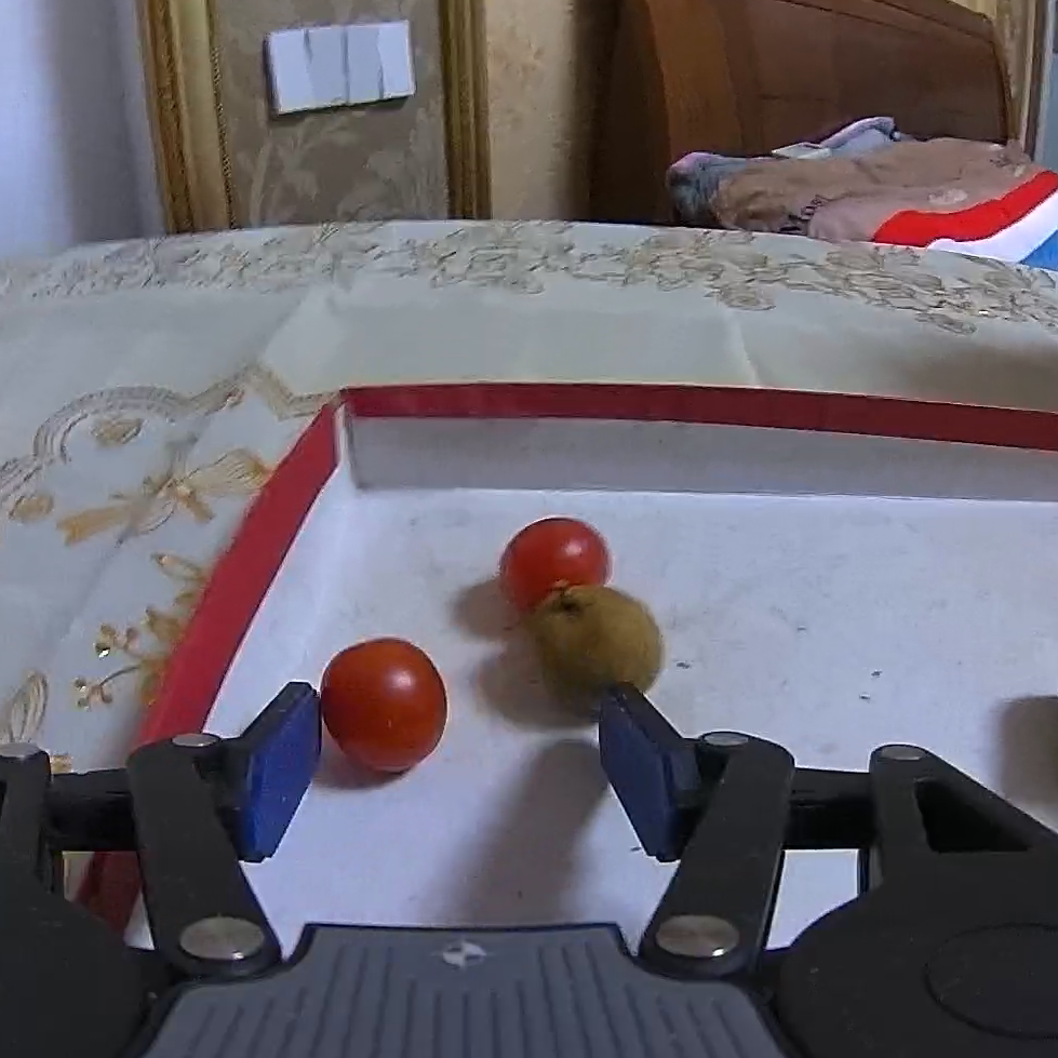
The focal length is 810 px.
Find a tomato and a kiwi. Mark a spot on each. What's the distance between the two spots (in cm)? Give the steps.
Tomato: at (384, 705), depth ≈ 15.7 cm
Kiwi: at (600, 640), depth ≈ 17.1 cm
Offset in the image plane ≈ 4.6 cm
Depth offset = 17.1 - 15.7 = 1.4 cm
Total distance = √(offset in the image plane² + depth offset²) = √(4.6² + 1.4²) = 4.8 cm
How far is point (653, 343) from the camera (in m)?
0.350
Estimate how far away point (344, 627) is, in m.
0.206
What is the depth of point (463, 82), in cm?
88.6
